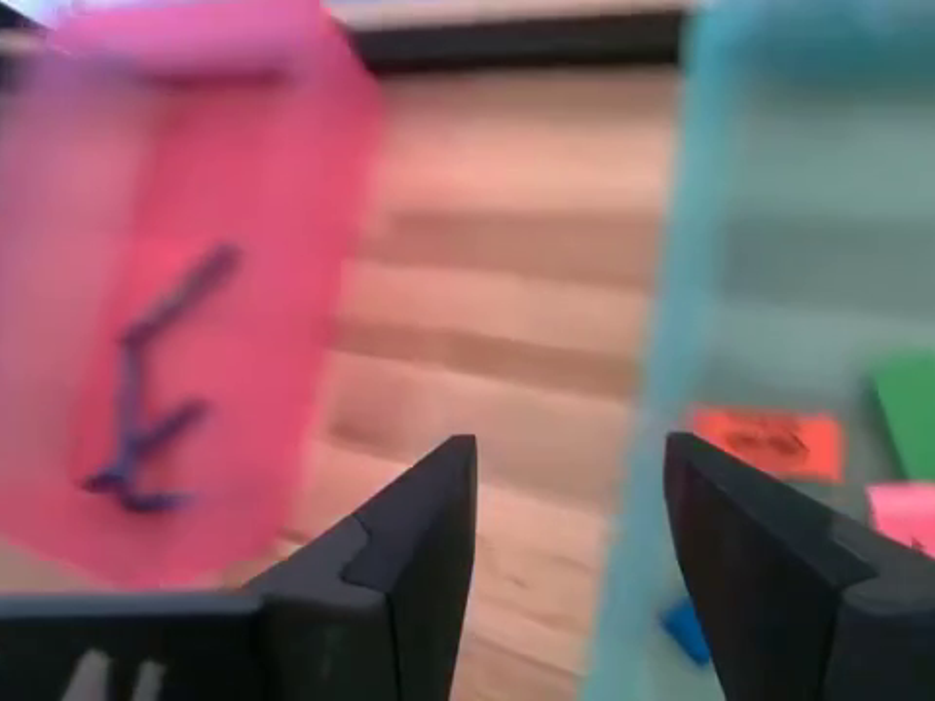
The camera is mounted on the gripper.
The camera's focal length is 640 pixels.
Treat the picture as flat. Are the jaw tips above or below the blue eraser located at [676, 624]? The jaw tips appear above the blue eraser located at [676, 624] in the picture.
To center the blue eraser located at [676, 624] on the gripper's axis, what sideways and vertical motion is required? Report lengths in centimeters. The gripper should go 4.6 cm right and 11.4 cm down.
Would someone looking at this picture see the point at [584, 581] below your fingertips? Yes.
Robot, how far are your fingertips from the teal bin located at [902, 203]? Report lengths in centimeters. approx 18.7 cm
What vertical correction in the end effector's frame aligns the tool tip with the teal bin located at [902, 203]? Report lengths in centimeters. In the gripper frame, the vertical correction needed to align with the teal bin located at [902, 203] is 2.7 cm up.
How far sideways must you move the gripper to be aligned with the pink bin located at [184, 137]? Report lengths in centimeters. Approximately 20.7 cm left.
